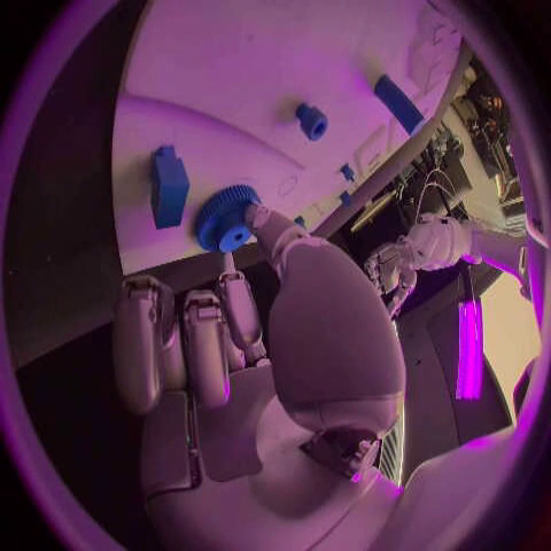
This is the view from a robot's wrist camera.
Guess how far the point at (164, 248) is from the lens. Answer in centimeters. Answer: Approximately 11.0 cm
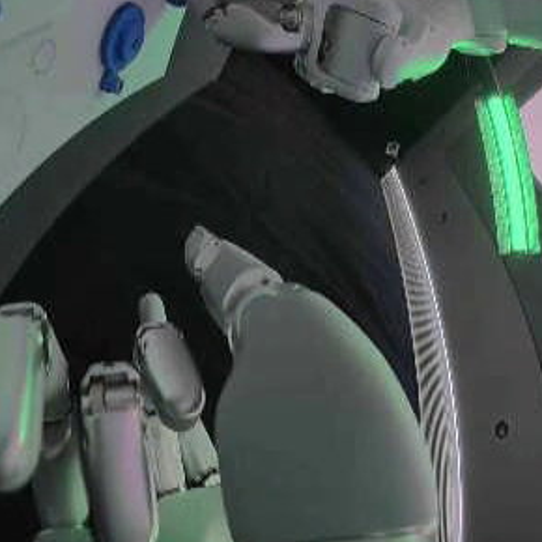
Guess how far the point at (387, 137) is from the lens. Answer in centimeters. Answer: Approximately 280.6 cm
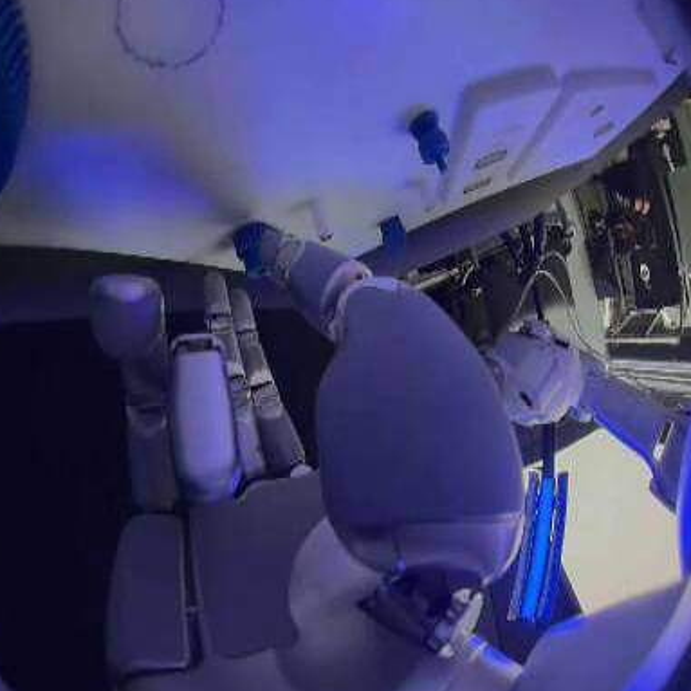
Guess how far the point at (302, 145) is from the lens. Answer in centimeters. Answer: Approximately 8.1 cm
